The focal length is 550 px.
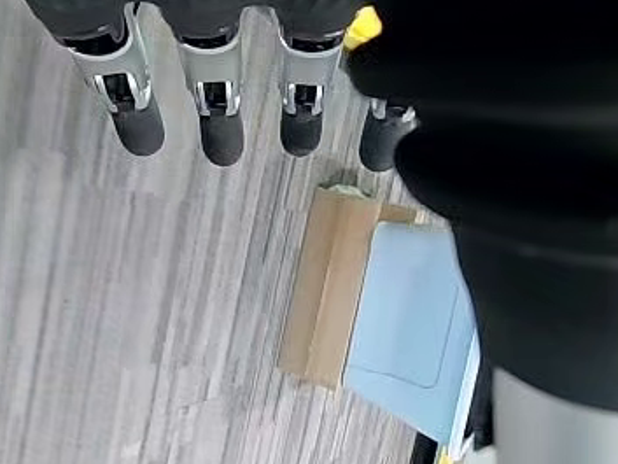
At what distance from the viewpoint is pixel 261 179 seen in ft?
2.963

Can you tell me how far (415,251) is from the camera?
3.188ft

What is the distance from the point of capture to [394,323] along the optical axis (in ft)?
3.204

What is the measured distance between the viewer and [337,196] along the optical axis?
105.4 cm

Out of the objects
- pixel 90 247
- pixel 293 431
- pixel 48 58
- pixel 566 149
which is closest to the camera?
pixel 566 149

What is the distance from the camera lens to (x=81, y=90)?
57.1 centimetres

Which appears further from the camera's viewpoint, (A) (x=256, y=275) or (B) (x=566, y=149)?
(A) (x=256, y=275)

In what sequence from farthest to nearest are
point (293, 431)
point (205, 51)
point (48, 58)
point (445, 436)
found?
1. point (293, 431)
2. point (445, 436)
3. point (48, 58)
4. point (205, 51)

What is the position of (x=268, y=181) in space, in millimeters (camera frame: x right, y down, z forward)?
(-69, -84, 920)

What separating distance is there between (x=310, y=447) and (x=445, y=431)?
0.490m

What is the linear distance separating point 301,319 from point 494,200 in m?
1.017

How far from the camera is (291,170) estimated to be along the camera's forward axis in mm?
980

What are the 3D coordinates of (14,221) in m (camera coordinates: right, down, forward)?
(-0.299, -0.011, 0.532)

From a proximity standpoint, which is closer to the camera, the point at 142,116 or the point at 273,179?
the point at 142,116

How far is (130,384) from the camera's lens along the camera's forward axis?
72.6 cm

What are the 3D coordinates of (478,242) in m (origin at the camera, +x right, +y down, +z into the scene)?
(0.019, 0.001, 0.064)

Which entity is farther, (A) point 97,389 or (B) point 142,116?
(A) point 97,389

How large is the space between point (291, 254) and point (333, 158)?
0.700 ft

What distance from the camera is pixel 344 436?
148.4 cm

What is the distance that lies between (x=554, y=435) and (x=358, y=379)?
0.970 meters

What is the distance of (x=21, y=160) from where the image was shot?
527 mm

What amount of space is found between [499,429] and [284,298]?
0.985m
